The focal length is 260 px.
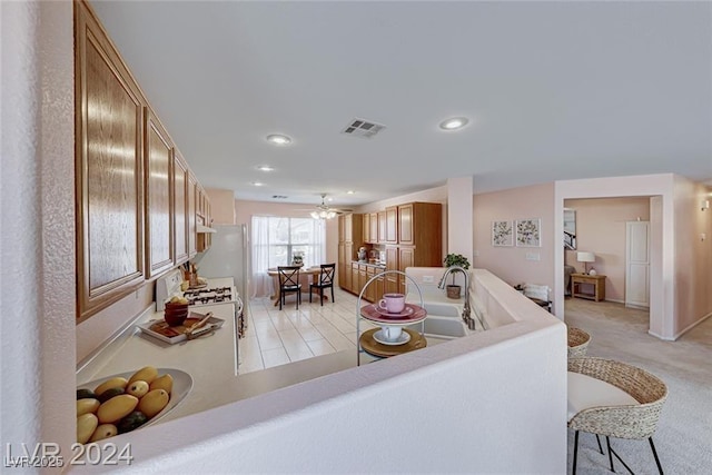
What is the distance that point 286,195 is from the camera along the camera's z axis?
5277 mm

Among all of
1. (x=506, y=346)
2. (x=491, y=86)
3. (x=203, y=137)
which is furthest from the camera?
(x=203, y=137)

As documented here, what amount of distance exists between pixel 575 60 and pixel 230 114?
1914mm

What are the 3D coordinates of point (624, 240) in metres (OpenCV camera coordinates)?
(5.47, 0.07, 5.32)

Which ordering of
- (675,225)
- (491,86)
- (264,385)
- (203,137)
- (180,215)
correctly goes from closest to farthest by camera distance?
(264,385)
(491,86)
(180,215)
(203,137)
(675,225)

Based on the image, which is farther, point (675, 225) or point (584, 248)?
point (584, 248)

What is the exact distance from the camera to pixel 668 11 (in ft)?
3.12

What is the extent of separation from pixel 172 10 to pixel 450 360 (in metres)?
1.48

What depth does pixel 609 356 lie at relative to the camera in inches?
122

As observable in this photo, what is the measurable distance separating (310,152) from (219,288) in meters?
2.03

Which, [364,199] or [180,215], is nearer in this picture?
[180,215]

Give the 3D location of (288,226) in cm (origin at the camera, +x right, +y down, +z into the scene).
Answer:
(-175, -29, 678)

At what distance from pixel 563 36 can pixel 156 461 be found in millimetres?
1754

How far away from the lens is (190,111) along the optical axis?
1691mm

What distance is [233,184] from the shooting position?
4.14 m

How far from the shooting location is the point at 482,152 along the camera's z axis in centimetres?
258

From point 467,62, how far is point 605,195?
393 centimetres

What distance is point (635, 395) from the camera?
4.52 ft

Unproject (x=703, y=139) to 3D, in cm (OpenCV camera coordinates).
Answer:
(298, -84, 224)

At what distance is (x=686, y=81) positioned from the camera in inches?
54.2

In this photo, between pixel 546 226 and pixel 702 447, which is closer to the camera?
pixel 702 447

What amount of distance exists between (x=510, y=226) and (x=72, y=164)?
5213mm

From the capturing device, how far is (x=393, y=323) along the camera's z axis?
124cm
